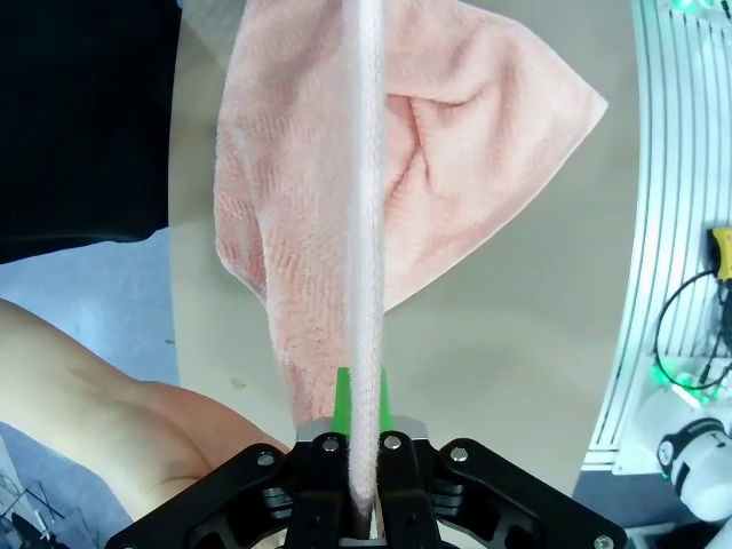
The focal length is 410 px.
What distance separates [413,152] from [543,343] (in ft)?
0.89

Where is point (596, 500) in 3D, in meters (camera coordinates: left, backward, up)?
(-1.051, -1.495, -0.995)

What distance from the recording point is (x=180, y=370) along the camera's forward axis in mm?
574

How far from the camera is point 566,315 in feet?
1.49

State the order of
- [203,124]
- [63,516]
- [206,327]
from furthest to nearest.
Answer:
[63,516] → [206,327] → [203,124]

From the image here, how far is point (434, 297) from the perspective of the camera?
0.48m

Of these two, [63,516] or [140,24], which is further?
[63,516]

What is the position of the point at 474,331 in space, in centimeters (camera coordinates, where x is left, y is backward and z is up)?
(-12.9, -48.0, -5.9)

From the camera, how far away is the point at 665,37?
461 millimetres

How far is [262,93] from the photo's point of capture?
1.377 ft

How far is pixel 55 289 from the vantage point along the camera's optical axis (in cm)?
171.9

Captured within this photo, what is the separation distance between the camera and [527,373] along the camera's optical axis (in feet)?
1.57

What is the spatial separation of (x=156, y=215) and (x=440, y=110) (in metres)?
0.43

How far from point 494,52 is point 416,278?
10.87 inches

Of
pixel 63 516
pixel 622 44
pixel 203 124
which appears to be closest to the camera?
pixel 622 44

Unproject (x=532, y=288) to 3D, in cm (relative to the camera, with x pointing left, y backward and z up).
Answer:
(-19.4, -45.6, -0.9)

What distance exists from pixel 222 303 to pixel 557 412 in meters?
0.47

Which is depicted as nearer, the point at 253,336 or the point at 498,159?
the point at 498,159

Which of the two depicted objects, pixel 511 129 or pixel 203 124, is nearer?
pixel 511 129

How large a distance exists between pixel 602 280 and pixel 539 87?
236 mm

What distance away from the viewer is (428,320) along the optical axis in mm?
487

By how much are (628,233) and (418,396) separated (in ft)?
1.08

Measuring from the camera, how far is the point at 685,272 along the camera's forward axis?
0.54 m
